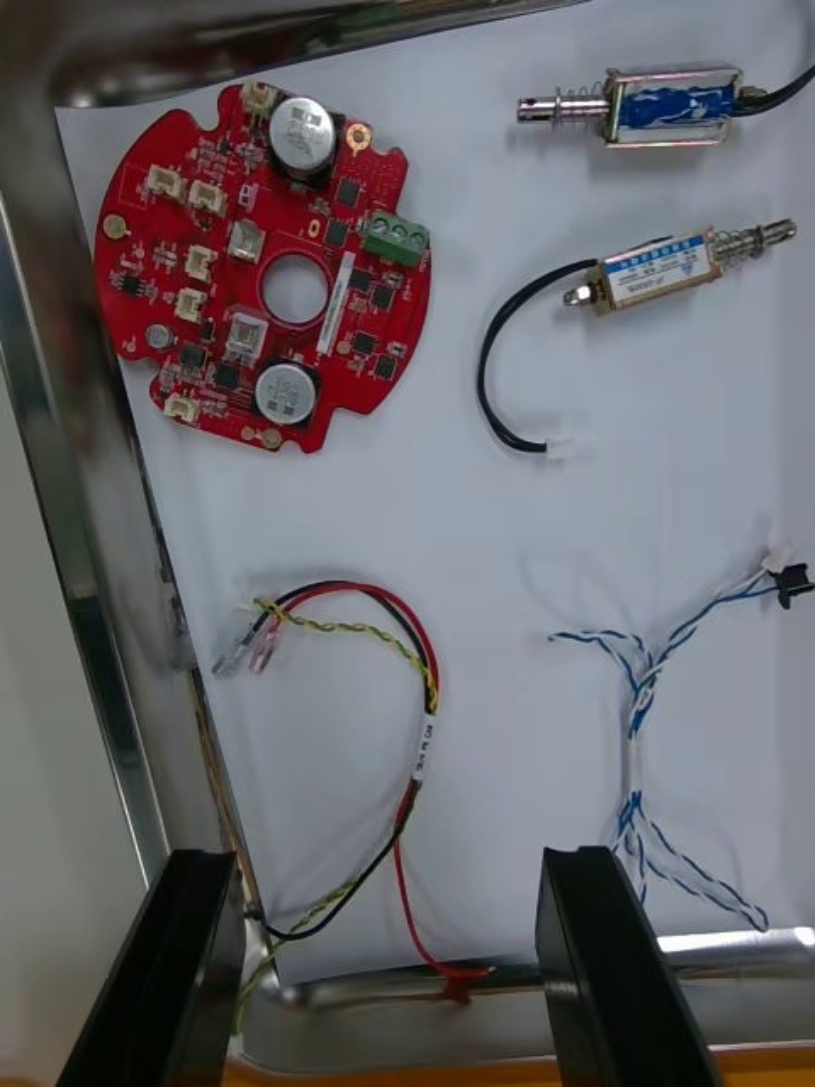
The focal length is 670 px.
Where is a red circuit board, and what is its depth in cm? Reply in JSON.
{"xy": [265, 272], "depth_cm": 18.5}
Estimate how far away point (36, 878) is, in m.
0.253
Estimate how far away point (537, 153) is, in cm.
17.9
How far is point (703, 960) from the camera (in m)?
0.237
